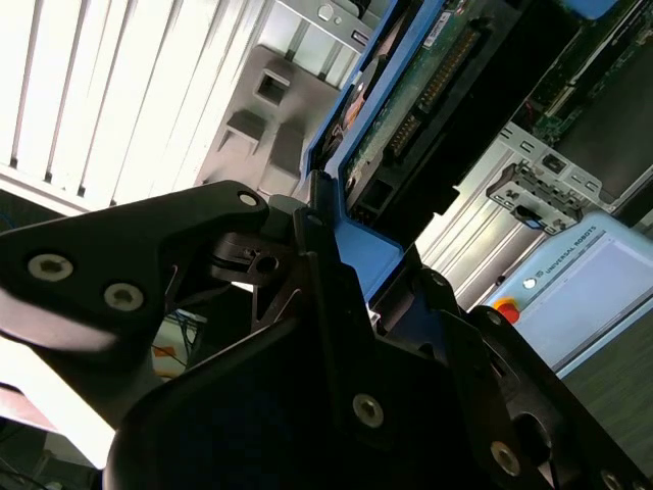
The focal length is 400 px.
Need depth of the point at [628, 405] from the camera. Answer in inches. 81.4 inches
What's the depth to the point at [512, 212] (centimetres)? 38.2 centimetres
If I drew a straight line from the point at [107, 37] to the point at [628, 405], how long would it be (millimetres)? 2656 millimetres
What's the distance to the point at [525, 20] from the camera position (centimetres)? 10.7 centimetres
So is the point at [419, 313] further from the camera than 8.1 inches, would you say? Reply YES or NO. NO
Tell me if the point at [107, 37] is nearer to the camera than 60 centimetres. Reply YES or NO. YES
